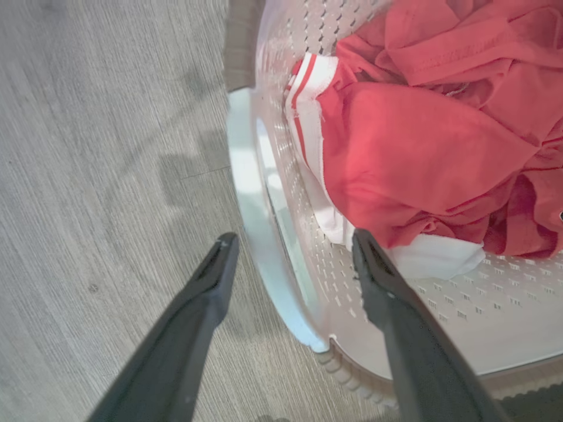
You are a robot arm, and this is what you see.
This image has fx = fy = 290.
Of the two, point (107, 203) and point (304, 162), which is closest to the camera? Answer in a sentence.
Point (304, 162) is closer.
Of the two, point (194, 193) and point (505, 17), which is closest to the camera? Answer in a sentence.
Point (505, 17) is closer.
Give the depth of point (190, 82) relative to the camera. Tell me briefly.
Close to 0.253m.
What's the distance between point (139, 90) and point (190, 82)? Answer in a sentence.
They're about 0.045m apart.
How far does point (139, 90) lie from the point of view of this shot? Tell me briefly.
Maybe 0.257m.
